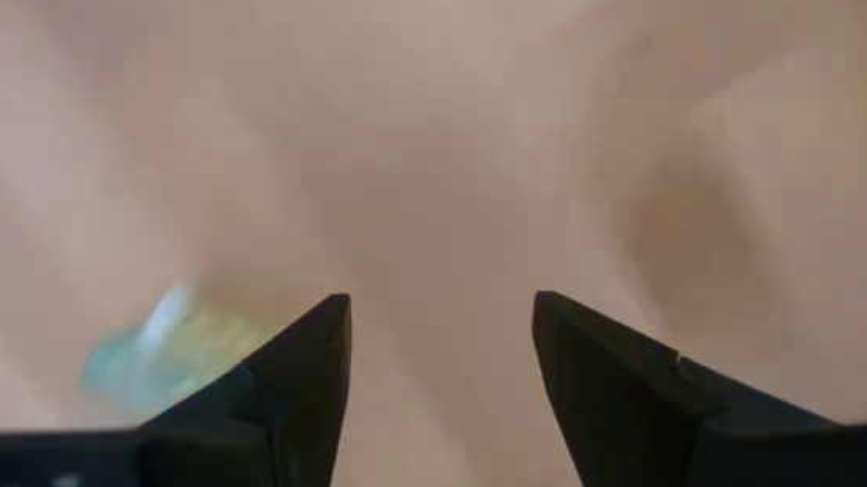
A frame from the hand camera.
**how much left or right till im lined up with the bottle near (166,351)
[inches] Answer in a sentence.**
The side-to-side move that centers the gripper on the bottle near (166,351) is 4.1 in left.

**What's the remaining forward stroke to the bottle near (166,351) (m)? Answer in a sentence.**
Looking down the gripper's axis, the fingertips are behind the bottle near (166,351) by 0.076 m.

